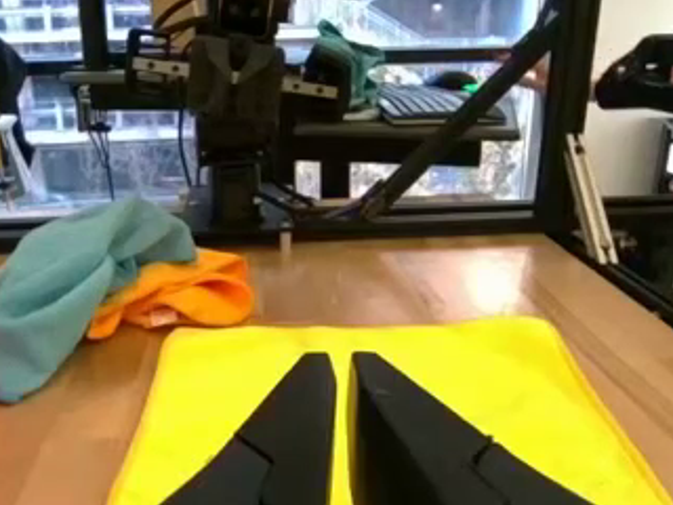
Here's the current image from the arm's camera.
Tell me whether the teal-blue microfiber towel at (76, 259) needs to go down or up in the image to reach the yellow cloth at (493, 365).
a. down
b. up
a

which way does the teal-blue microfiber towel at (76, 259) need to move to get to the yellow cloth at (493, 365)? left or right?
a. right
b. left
a

